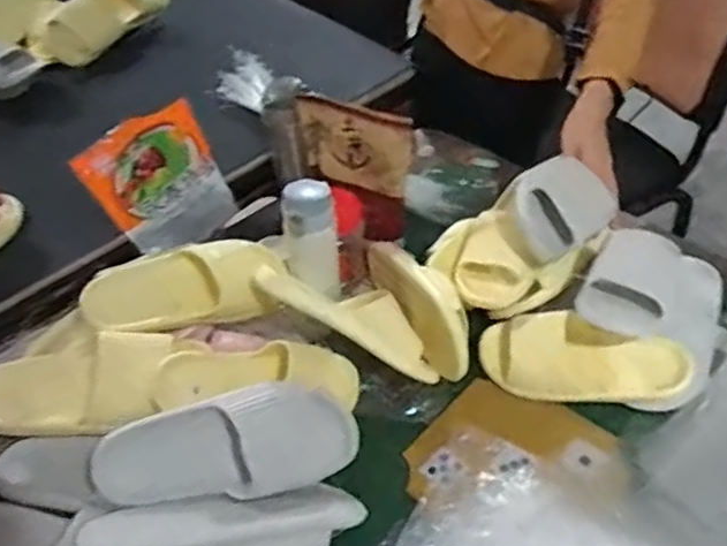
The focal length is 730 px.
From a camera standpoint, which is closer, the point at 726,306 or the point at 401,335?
the point at 401,335

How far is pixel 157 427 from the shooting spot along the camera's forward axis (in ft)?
2.415

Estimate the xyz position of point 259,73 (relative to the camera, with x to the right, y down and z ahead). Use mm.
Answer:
(-166, -320, 1169)

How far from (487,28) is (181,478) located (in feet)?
2.703

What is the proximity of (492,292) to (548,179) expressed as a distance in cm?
15.7

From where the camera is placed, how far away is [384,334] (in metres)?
0.855

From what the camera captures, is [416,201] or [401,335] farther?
[416,201]

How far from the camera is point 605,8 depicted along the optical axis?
998 mm

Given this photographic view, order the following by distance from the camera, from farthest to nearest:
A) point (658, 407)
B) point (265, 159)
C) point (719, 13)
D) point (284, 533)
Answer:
point (719, 13)
point (265, 159)
point (658, 407)
point (284, 533)

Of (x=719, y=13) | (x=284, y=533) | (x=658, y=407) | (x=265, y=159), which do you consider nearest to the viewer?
(x=284, y=533)

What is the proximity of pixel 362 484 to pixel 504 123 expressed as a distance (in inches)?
29.47

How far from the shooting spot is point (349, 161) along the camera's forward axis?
38.02 inches

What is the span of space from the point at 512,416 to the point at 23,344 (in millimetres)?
595

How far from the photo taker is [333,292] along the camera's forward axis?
0.958 meters

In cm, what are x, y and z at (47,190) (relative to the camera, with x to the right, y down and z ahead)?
(-62.1, -16.2, 143.7)

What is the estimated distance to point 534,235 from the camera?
90.2cm

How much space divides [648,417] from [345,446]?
347mm

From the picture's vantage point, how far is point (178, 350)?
2.653 ft

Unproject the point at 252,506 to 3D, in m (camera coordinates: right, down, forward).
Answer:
(-0.109, 0.231, 0.721)

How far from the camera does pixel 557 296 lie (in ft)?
2.994

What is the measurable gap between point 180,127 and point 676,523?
0.745 meters

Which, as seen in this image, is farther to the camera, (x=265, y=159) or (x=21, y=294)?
(x=265, y=159)

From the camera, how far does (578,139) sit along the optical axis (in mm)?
941
